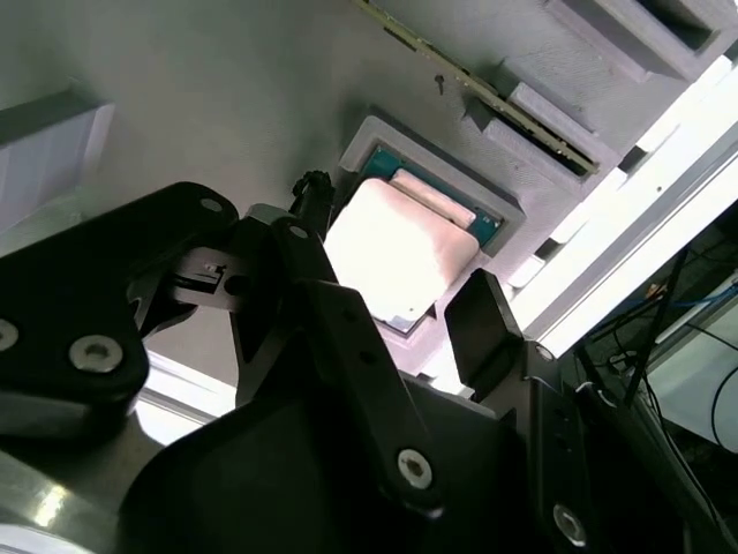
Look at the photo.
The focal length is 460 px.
point (182,345) depth = 7.5 inches
camera distance difference point (158,82) vs point (22,291) = 2.7 inches
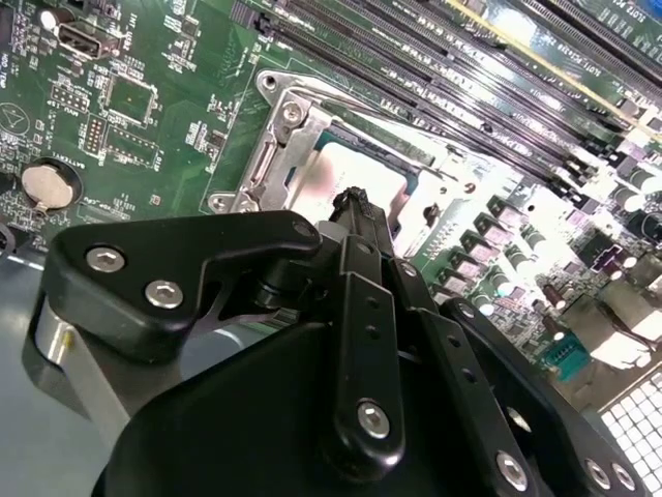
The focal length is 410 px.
point (505,356) depth = 4.3 inches
camera distance difference point (360,129) vs point (374,21) = 0.9 inches
